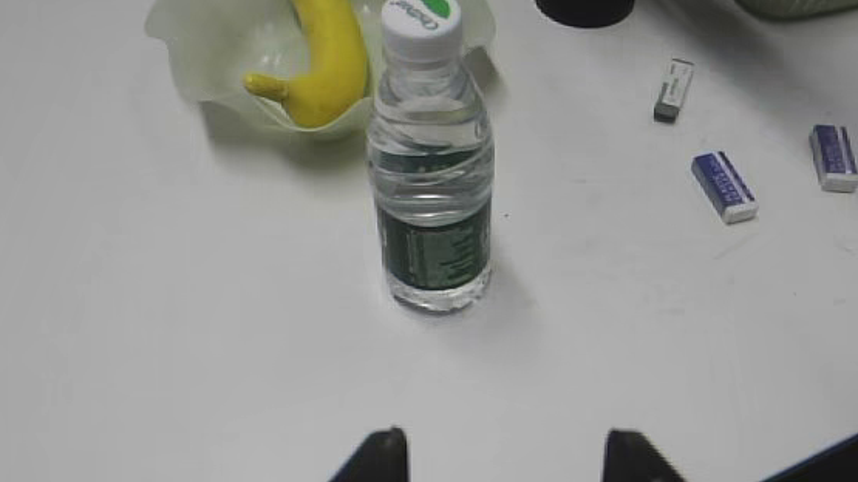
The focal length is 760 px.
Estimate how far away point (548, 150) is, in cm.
48.4
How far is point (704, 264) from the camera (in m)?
0.43
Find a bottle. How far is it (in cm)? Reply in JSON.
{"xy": [433, 184], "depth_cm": 32.5}
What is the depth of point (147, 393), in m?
0.38
